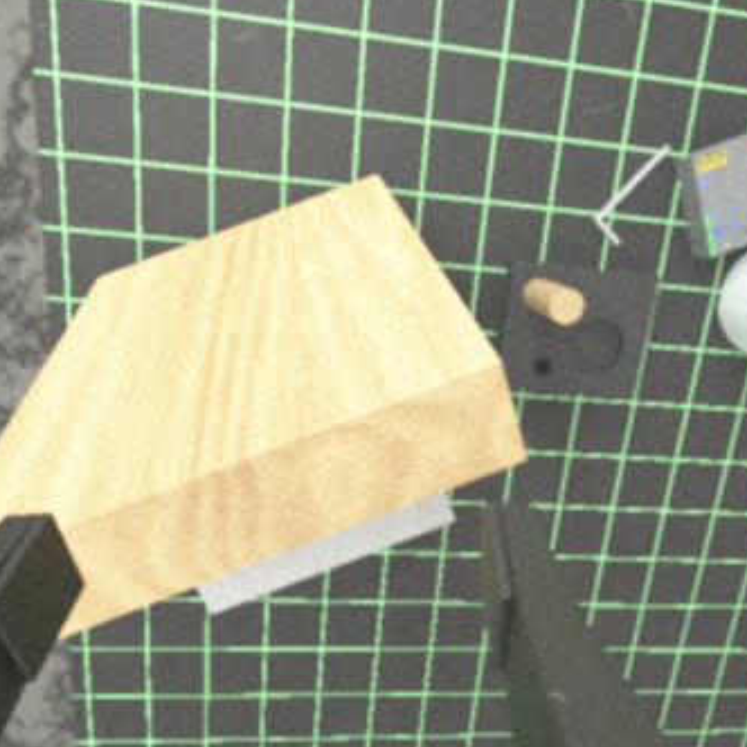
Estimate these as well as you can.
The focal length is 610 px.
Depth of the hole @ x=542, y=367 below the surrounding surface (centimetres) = 1
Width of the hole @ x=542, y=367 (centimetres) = 1
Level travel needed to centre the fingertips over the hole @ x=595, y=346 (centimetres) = 16
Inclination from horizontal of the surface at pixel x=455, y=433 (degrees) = 17
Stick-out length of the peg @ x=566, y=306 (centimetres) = 5
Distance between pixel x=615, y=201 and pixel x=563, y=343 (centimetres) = 8
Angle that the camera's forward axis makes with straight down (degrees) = 15
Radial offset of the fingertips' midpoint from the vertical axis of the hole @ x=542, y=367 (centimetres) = 13
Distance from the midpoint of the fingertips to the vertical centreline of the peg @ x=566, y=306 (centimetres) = 12
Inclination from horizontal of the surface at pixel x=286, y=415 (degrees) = 73
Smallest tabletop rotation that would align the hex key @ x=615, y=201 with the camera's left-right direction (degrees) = 47
